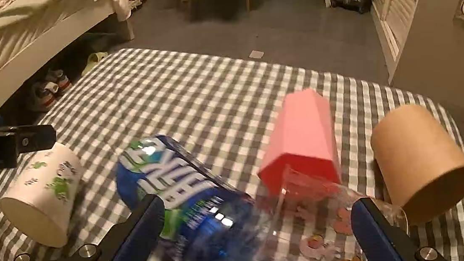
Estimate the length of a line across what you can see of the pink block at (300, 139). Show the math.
True size ~ 5.5 cm
Edge pixels: (267, 146), (334, 134)
Size in pixels = sqrt((334 - 267)**2 + (146 - 134)**2) = 68 px
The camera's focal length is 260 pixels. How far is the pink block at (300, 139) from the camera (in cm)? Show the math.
Depth = focal length * true size / size in pixels = 260 * 5.5 / 68 = 21.0 cm
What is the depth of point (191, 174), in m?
0.160
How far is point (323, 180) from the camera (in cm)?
16.7
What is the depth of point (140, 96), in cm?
31.4
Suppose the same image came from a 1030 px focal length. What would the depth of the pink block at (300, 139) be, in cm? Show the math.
Depth = focal length * true size / size in pixels = 1030 * 5.5 / 68 = 83.3 cm
